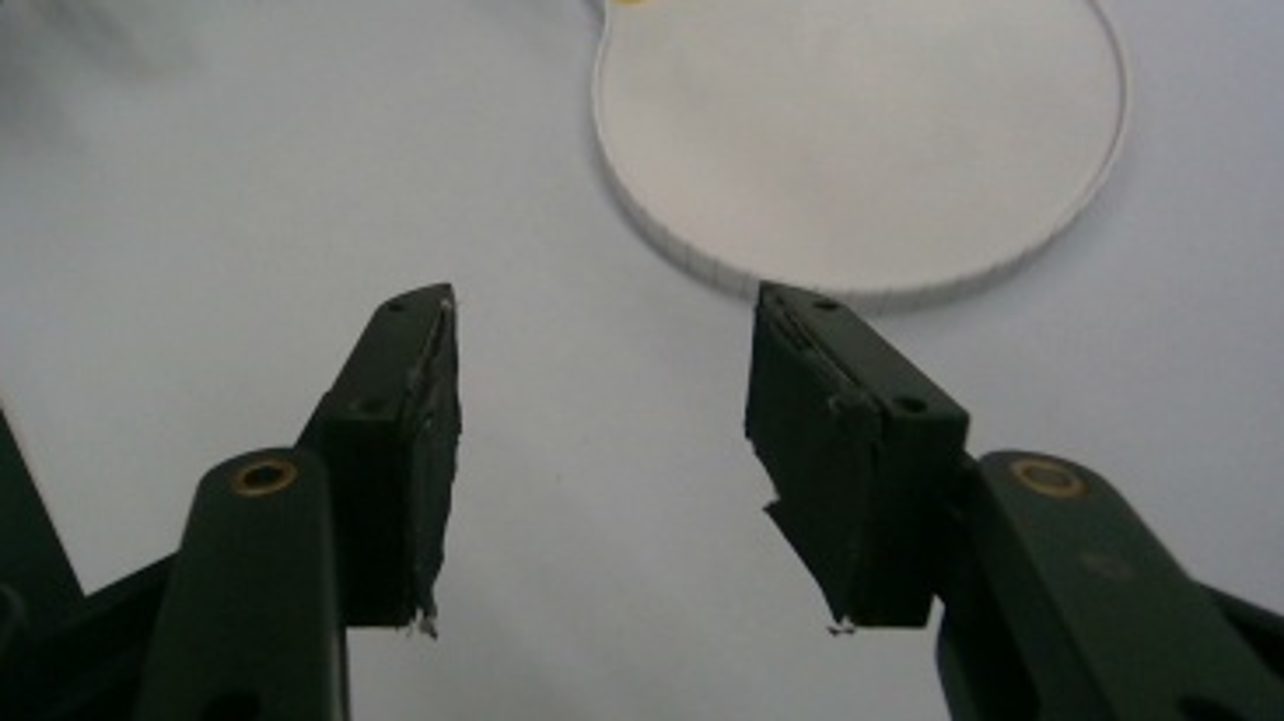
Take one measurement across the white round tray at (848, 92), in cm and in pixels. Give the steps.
Real span ≈ 16.8 cm
Edge pixels: (594, 87), (1125, 116)
Span in pixels = √((1125 - 594)² + (116 - 87)²) = 532 px
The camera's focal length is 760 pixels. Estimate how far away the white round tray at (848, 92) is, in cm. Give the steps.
Depth = focal length · real span / span in pixels = 760 · 16.8 / 532 = 24.0 cm
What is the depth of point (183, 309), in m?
0.287
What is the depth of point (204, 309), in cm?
28.5
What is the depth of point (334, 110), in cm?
31.3
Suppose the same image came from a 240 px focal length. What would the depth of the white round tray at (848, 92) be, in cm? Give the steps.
Depth = focal length · real span / span in pixels = 240 · 16.8 / 532 = 7.6 cm
